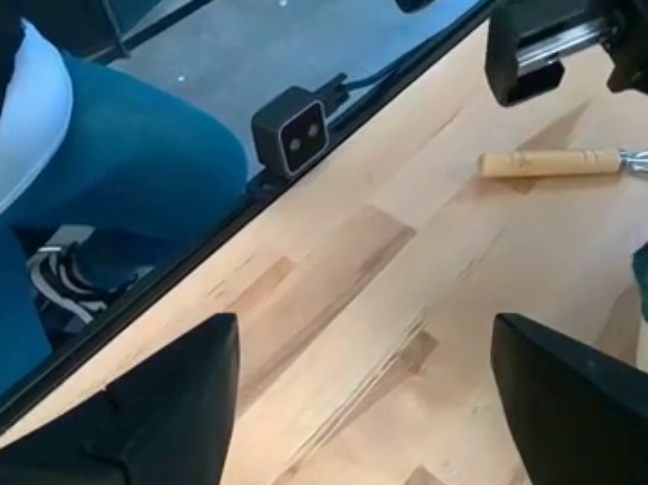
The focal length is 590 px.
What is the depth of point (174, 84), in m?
1.89
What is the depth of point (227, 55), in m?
1.96
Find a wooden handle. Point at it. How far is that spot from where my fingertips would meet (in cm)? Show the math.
Where the fingertips would meet: pixel (377, 335), depth ≈ 10.9 cm
Wooden handle: pixel (540, 161), depth ≈ 39.7 cm
Forward = object depth − fingertip depth = 39.7 − 10.9 = 28.8 cm
Right of the fingertips ≈ 13.8 cm
Down from the fingertips ≈ -6.8 cm
Total distance = √(forward² + right² + down²) = √(28.8² + 13.8² + (-6.8)²) = 32.7 cm
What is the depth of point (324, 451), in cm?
30.4
